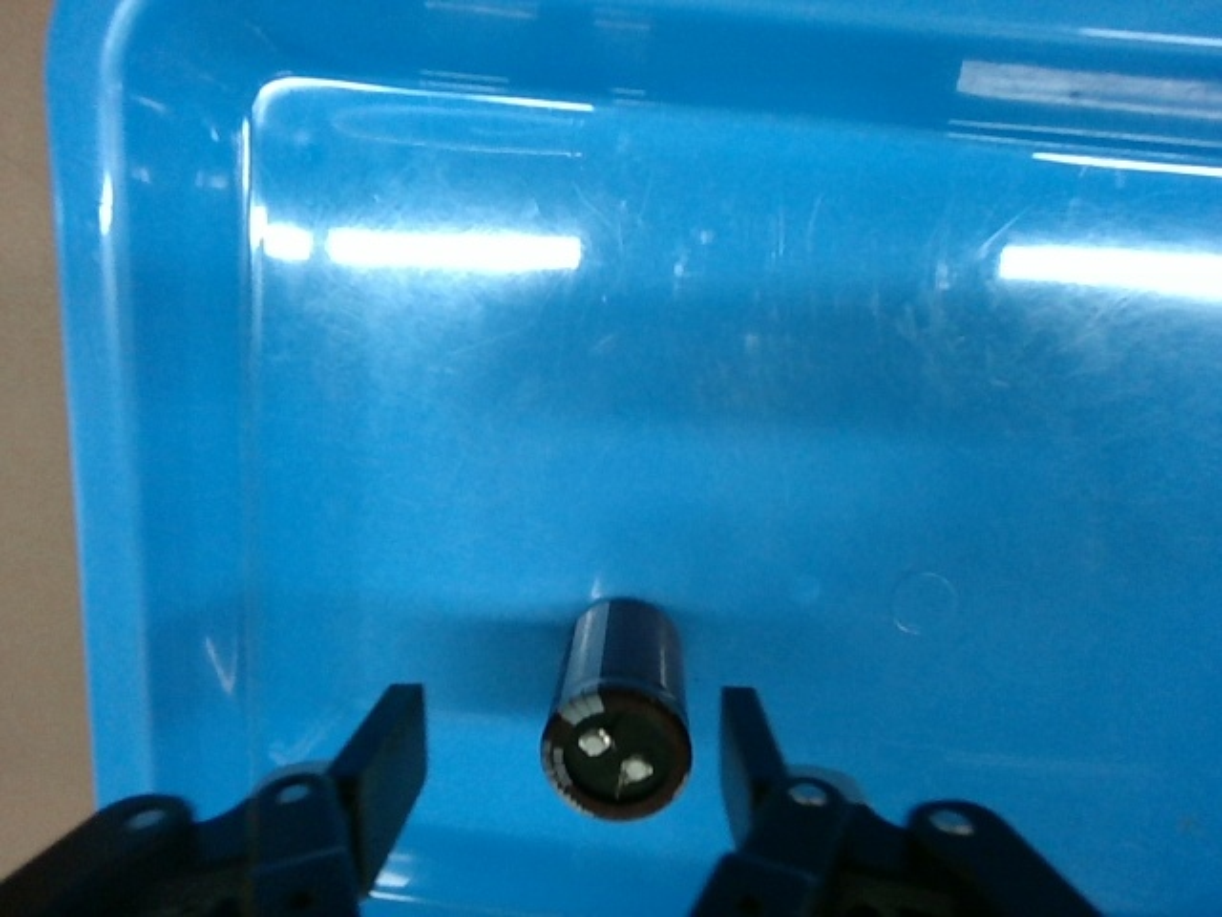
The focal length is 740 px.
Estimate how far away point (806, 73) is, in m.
0.148
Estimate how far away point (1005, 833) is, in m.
0.103
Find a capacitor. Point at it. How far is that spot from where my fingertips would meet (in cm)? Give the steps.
Where the fingertips would meet: at (570, 746), depth ≈ 16.4 cm
Capacitor: at (615, 709), depth ≈ 14.4 cm
Ahead = object depth - fingertip depth = 14.4 - 16.4 = -2.0 cm
Right of the fingertips ≈ 1.0 cm
Down from the fingertips ≈ -1.5 cm
Distance = √(ahead² + right² + down²) = √((-2.0)² + 1.0² + (-1.5)²) = 2.7 cm
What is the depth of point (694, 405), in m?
0.176
